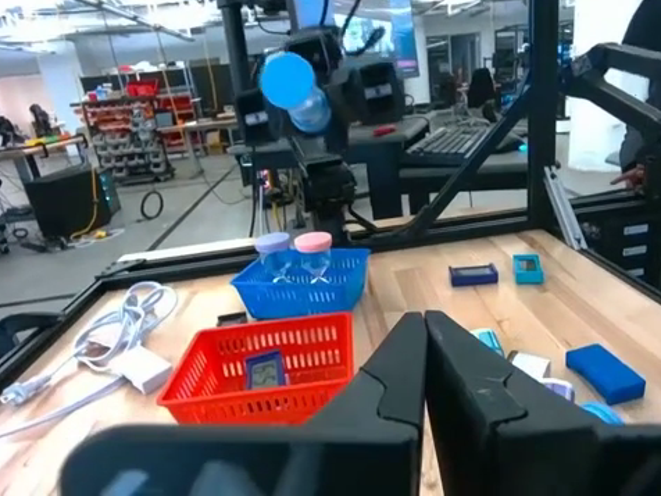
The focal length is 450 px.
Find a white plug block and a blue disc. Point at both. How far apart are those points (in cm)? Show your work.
White plug block: at (139, 364), depth ≈ 46.7 cm
Blue disc: at (288, 72), depth ≈ 39.9 cm
Gap in the image plane ≈ 32.5 cm
Depth gap = 46.7 − 39.9 = 6.8 cm
Total distance = √(gap in the image plane² + depth gap²) = √(32.5² + 6.8²) = 33.2 cm
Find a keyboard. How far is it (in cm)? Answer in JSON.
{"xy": [442, 149], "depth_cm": 106.6}
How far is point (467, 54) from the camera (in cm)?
401.9
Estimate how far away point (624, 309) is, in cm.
50.5
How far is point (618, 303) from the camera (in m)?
0.52
